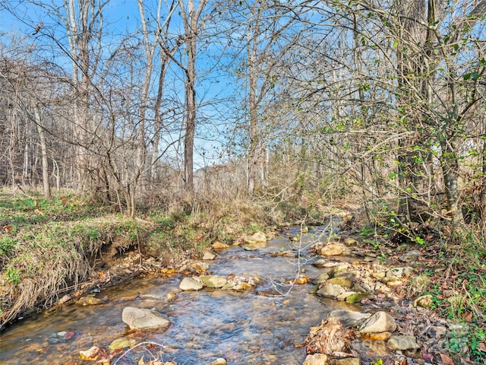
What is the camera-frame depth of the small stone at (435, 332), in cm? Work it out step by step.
Edges: (426, 332), (447, 332)
Physical span parallel to the image plane: about 24.2 cm
Apparent span = 447 - 426 = 21 px
Focal length: about 320 px
Distance = focal length * physical span / apparent span = 320 * 24.2 / 21 = 368.8 cm
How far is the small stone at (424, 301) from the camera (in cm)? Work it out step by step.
Edges: (413, 301), (432, 301)
Physical span parallel to the image plane: about 26.0 cm
Apparent span = 432 - 413 = 19 px
Distance = focal length * physical span / apparent span = 320 * 26.0 / 19 = 437.9 cm
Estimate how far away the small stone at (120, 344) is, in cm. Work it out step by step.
Edges: (108, 347), (135, 340)
Physical span parallel to the image plane: about 36.5 cm
Apparent span = sqrt((135 - 108)^2 + (347 - 340)^2) = 28 px
Distance = focal length * physical span / apparent span = 320 * 36.5 / 28 = 417.1 cm
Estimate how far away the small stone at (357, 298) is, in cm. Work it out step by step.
Edges: (345, 300), (367, 295)
Physical span parallel to the image plane: about 37.6 cm
Apparent span = sqrt((367 - 345)^2 + (300 - 295)^2) = 23 px
Distance = focal length * physical span / apparent span = 320 * 37.6 / 23 = 523.1 cm
